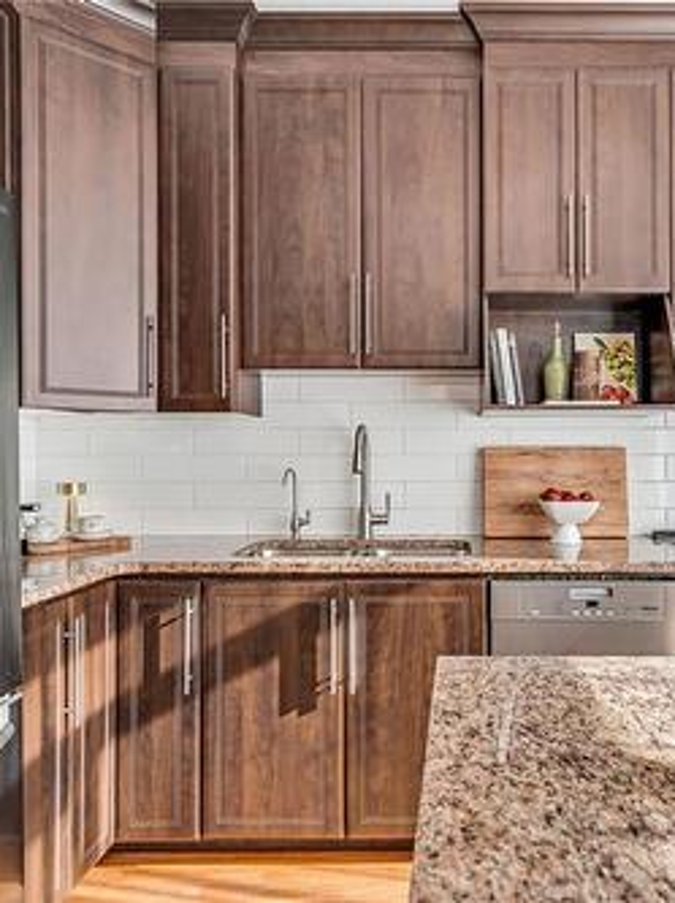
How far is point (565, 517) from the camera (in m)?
2.959
